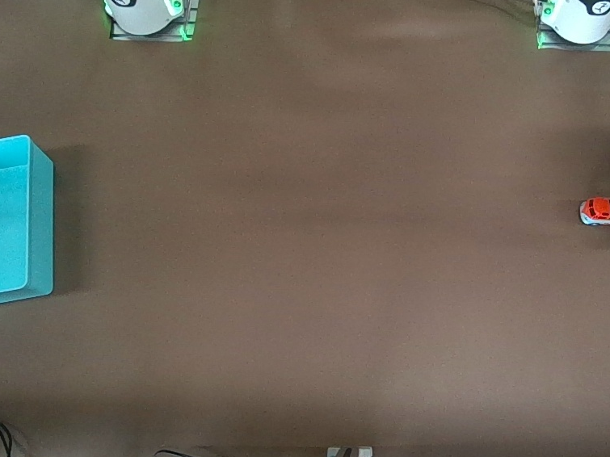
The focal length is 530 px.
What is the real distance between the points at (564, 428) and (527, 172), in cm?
51.7
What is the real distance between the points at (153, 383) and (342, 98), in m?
0.716
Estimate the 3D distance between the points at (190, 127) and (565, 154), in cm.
83.3
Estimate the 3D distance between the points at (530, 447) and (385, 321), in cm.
34.8
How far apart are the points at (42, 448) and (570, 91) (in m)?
1.302
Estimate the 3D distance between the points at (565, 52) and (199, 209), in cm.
90.6
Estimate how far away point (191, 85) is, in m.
1.206
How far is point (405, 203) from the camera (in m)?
1.119
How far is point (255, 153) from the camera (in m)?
1.160
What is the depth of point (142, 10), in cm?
119.8
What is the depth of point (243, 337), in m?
1.029
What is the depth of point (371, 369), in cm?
101.2
